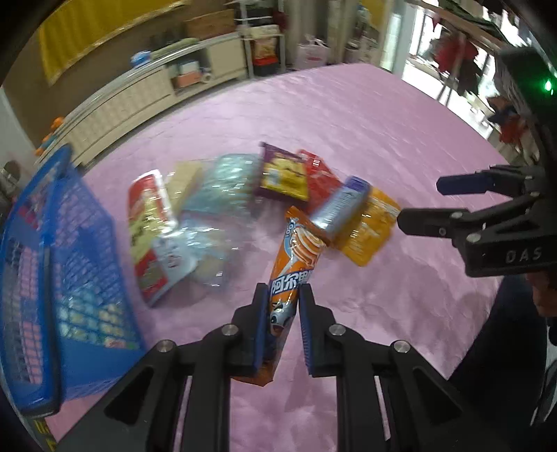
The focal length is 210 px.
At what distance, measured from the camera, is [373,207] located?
0.216 metres

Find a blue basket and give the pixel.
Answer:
(52, 264)

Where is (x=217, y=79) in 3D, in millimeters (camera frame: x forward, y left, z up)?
(1216, 475, 1133)

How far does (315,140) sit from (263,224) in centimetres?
15.2

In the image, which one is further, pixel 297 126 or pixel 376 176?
pixel 297 126

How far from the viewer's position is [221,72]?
46.82 inches

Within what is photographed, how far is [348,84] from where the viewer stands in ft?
1.235

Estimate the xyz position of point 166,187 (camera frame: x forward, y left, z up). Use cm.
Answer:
(21.8, 13.4, 5.3)

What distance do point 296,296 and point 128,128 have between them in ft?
5.215

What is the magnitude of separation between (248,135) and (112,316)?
0.934 ft

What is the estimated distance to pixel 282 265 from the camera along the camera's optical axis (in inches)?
4.81

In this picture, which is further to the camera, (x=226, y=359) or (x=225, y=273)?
(x=225, y=273)

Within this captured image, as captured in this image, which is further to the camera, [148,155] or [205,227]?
[148,155]

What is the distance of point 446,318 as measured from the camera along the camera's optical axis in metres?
0.157

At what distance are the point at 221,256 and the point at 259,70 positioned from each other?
167.6 centimetres

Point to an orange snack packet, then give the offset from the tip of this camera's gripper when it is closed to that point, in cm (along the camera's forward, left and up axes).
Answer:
[293, 257], offset (-0.8, -0.7, 2.1)

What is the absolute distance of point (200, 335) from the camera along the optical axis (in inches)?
6.48

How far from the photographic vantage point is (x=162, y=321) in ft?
0.556

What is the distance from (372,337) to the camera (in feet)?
0.520
